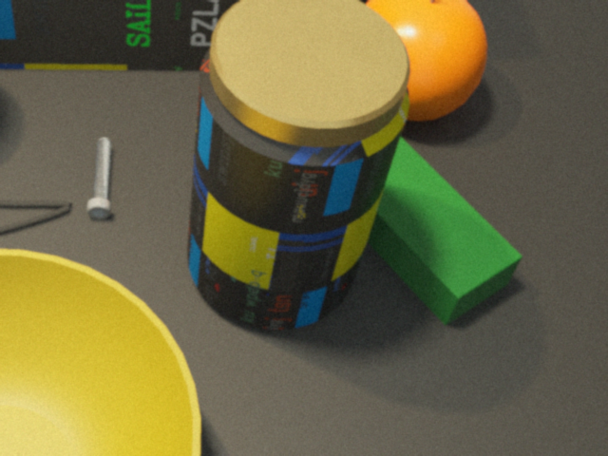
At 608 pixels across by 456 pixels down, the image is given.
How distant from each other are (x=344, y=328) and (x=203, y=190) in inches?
4.49

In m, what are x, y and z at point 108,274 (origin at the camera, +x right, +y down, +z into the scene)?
(-0.100, 0.024, 0.496)

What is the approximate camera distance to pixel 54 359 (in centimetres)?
44.7

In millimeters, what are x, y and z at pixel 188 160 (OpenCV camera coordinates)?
(-65, -38, 549)

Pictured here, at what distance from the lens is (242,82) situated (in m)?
0.378

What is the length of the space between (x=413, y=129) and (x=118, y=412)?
257 millimetres

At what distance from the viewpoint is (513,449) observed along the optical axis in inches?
18.43

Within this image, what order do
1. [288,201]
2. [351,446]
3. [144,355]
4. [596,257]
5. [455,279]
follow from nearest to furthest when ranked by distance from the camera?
[288,201] → [144,355] → [351,446] → [455,279] → [596,257]

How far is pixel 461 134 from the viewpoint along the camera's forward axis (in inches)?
23.24

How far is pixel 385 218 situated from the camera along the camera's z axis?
50.8 centimetres

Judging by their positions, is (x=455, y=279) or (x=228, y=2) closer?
(x=455, y=279)

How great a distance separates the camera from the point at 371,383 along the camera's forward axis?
47.9 cm

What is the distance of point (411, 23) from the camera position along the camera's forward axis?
536 mm

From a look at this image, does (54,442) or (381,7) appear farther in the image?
(381,7)

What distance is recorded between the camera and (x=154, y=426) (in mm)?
420

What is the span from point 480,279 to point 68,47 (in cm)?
27.0

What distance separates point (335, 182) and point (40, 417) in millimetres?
175

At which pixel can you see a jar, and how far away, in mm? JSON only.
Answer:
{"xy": [292, 155], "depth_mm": 382}
